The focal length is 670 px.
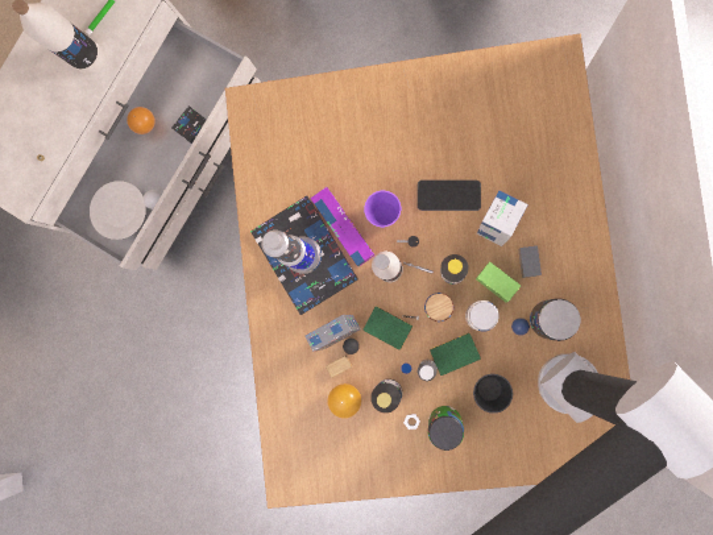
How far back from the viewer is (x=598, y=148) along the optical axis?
1.794 meters

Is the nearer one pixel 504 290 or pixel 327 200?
pixel 504 290

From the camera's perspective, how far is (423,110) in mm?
1586

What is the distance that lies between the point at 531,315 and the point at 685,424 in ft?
2.240

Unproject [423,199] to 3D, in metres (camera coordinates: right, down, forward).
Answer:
(0.157, -0.159, 1.562)

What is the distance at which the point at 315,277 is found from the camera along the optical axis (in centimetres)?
157.4

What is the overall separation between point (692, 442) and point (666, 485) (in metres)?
1.444

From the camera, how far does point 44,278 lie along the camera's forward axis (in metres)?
2.356

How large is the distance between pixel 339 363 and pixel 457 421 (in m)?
0.316

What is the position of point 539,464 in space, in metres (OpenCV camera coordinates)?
(0.413, 0.445, 1.493)

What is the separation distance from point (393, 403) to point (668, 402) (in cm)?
69.5

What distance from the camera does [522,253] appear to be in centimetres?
149.8

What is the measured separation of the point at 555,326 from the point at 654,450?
55.5 centimetres

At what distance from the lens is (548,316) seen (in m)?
1.384

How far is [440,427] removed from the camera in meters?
1.376

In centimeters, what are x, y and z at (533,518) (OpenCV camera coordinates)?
(24.5, 34.8, 91.7)

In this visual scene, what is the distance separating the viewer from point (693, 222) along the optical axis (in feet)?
3.989

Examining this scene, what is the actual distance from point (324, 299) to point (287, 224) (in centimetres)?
20.0

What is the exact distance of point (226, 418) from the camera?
2241 mm
